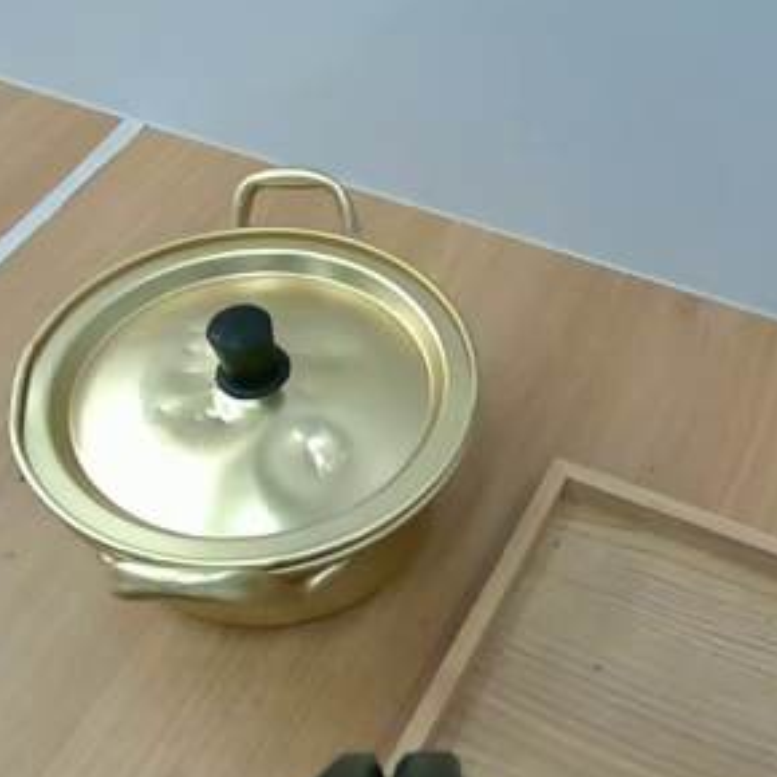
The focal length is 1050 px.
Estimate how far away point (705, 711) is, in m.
0.39
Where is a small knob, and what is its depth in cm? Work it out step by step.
Pixel: (250, 352)
Edge pixels: (237, 307), (259, 398)
Size in pixels = sqrt((259 - 237)^2 + (398 - 307)^2) = 94 px
True size ≈ 3.3 cm
Distance = focal length * true size / size in pixels = 1050 * 3.3 / 94 = 36.9 cm
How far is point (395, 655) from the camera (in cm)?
40.4
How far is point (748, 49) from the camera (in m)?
0.42
